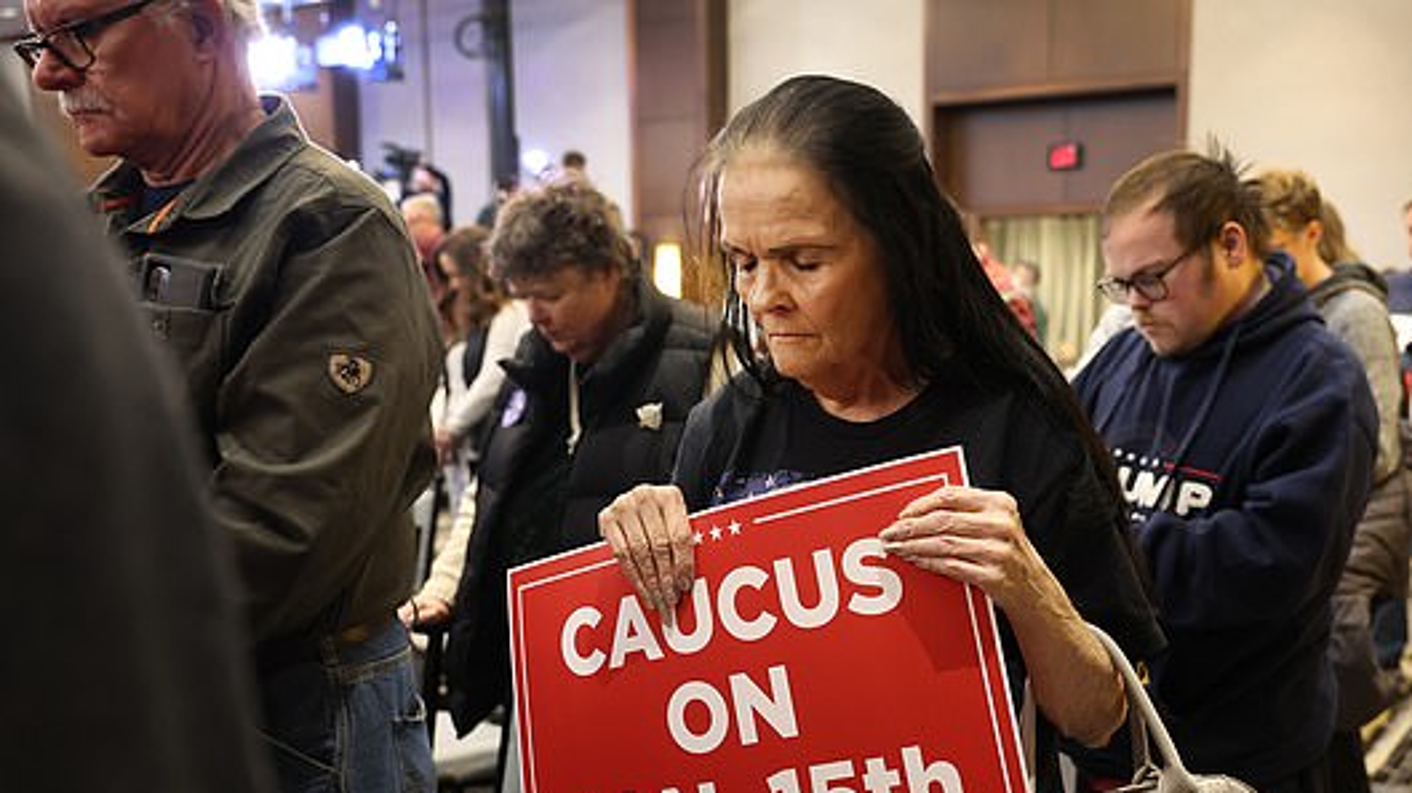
Q1. the depth at the navy blue hoodie located at (1242, 519)?
A1. 2.61 m

Q2. What is the depth value of the black jacket located at (564, 479)?
A2. 3.28 m

Q3. Does the black-framed glasses located at (1143, 281) sit beyond the 6 m mark from the camera? Return a boolean.
A3. false

